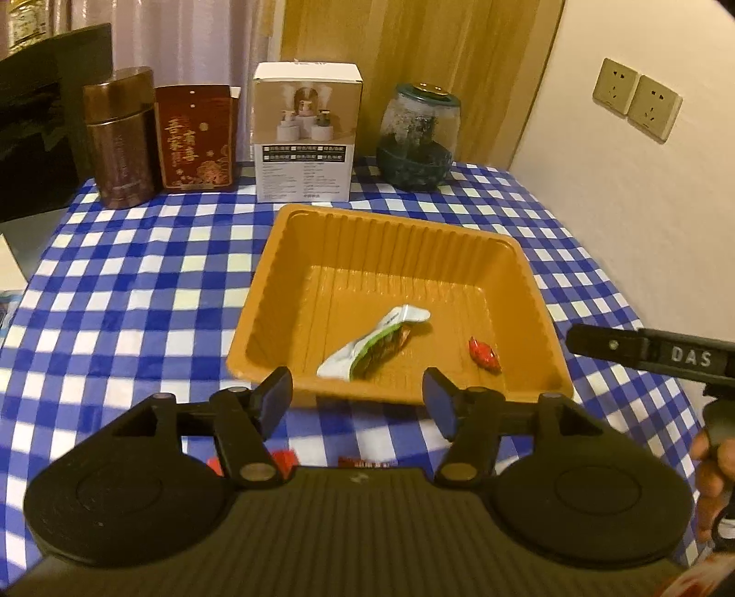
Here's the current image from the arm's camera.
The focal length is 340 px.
Q1. depth from camera for the brown tin seen at (119, 143)
I need it in cm. Roughly is fine.
A1. 35

Q2. Which object lies further away from the lens, the wall seen at (643, 207) or the white-and-green snack packet seen at (372, 345)?
A2. wall

Q3. Hey, which is nearer the camera, the red box seen at (195, 138) or the surface at (621, 343)?
A3. surface at (621, 343)

Q4. Which is closer to the camera if you compare the orange plastic tray seen at (293, 257) and the white carton seen at (305, 138)?
A4. orange plastic tray

Q5. In this image, which is closer: the small red wrapped candy seen at (483, 354) or the surface at (176, 237)?
A5. small red wrapped candy seen at (483, 354)

Q6. Of the surface at (556, 265) and the surface at (394, 409), is the latter farther from the camera? Return a boolean.
A6. False

Q7. Which is nearer to us in this shot, the surface at (392, 156) or the surface at (532, 174)?
A7. surface at (392, 156)

Q8. I want to know how far the surface at (242, 229) is from the camera. I need it in cm. Roughly is fine.
A8. 42

